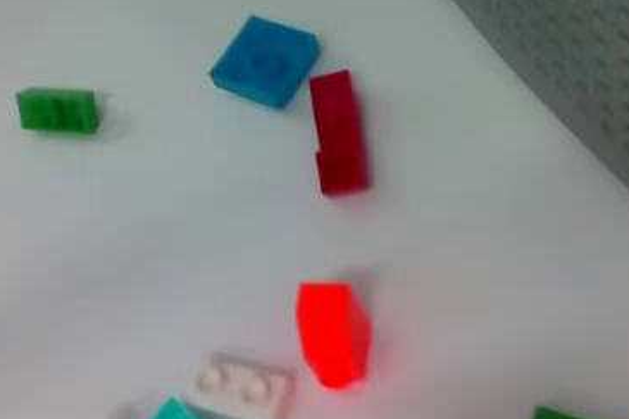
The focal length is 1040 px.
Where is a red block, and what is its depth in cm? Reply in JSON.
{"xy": [335, 331], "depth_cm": 31.0}
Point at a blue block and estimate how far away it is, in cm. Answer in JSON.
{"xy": [266, 64], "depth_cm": 40.4}
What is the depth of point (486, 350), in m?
0.320
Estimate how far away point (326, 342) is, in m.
0.311
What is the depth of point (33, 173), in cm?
42.1
